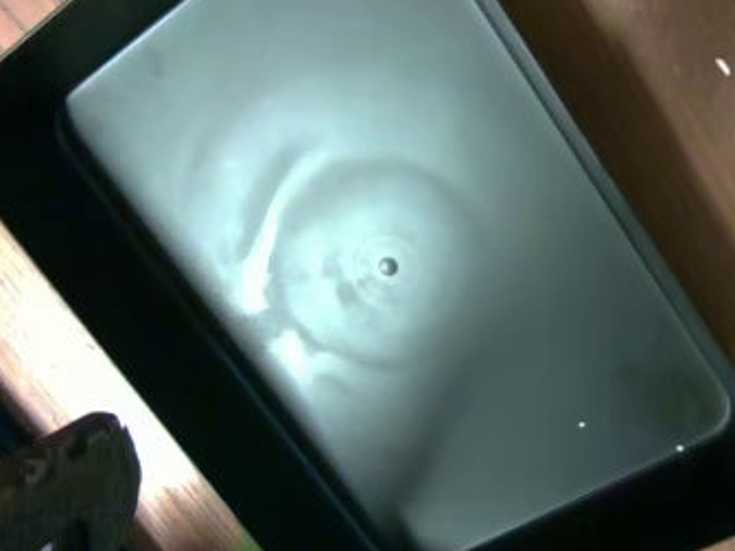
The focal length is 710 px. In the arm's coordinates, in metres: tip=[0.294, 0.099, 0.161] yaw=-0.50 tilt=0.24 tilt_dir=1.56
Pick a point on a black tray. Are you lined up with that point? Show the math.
Black tray: at (281, 162)
Going straight down, the gripper lands at: (510, 178)
Gap right in the image: about -0.087 m
Gap up in the image: about 0.003 m
Image right, in the arm's axes = (cos(yaw), sin(yaw)) = (cos(-0.50), sin(-0.50)) = (0.878, -0.479)
Image up, in the arm's axes = (-sin(yaw), cos(yaw)) = (0.479, 0.878)
Move = gap right * image right + gap up * image up = -0.087 * (0.878, -0.479) + 0.003 * (0.479, 0.878) = (-0.075, 0.044) m
Goal = tip + move = (0.294, 0.099) + (-0.075, 0.044) = (0.219, 0.143) m
Distance to move = sqrt((-0.075)^2 + 0.044^2) = 0.087 m
Lined up (within 0.02 m)? 0.087 >= 0.02, so no
